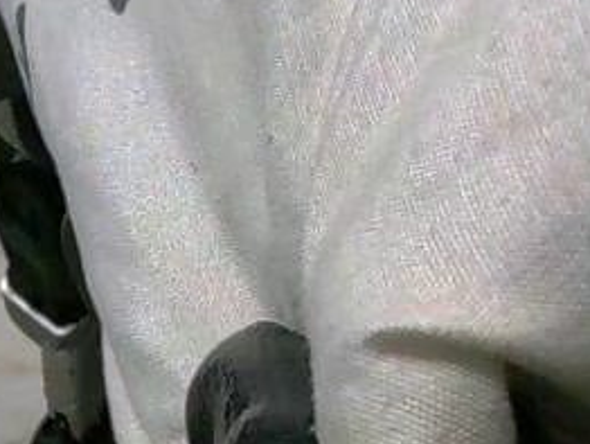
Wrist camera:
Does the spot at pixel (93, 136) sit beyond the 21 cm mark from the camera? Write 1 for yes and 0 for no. 0
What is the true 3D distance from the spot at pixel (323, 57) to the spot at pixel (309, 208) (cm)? Close to 1.5 cm.
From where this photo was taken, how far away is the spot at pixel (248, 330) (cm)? That's 10.0 cm.
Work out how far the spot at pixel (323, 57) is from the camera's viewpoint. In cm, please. That's 9.0 cm.
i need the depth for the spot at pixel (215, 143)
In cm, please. Somewhere near 11.6 cm.
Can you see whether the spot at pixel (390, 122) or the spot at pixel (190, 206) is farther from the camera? I'd go with the spot at pixel (190, 206).
